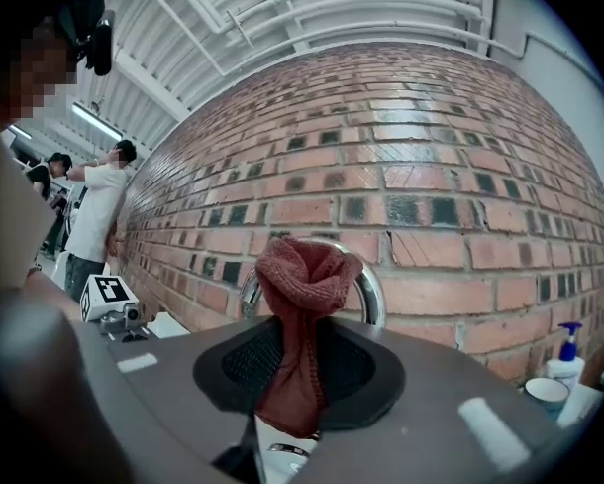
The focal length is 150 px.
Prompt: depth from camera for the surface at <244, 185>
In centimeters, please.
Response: ~33.8 centimeters

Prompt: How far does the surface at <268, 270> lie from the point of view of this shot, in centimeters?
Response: ~9.4 centimeters

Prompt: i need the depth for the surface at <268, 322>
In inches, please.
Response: ~3.5 inches

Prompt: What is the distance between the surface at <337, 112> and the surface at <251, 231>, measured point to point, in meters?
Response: ~0.368 meters

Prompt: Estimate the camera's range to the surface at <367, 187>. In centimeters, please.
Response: ~22.8 centimeters

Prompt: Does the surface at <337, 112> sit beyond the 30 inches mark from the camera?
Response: nope

